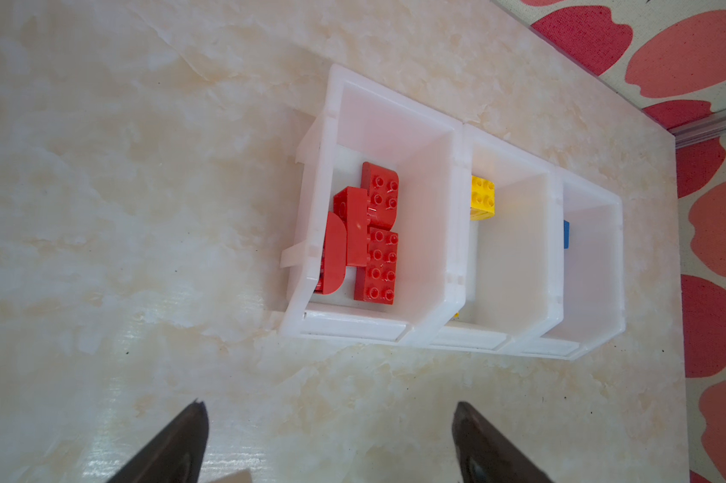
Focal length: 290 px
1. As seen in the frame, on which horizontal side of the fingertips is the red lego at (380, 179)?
right
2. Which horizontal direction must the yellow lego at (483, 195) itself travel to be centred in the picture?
left
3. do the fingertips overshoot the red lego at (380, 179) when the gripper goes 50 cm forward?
yes
